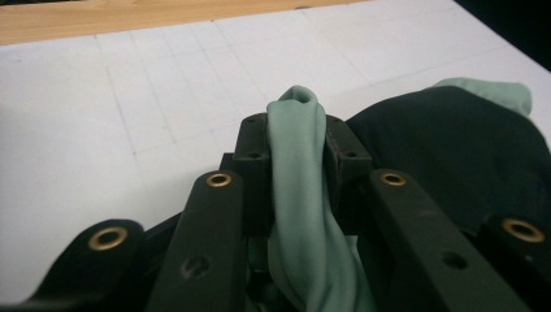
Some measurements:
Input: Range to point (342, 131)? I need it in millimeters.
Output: 100
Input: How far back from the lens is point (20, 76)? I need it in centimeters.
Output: 23.0
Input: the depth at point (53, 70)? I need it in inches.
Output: 9.4
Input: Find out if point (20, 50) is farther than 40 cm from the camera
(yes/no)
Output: no
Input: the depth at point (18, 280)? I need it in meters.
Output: 0.155
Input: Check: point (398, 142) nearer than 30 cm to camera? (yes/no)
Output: yes
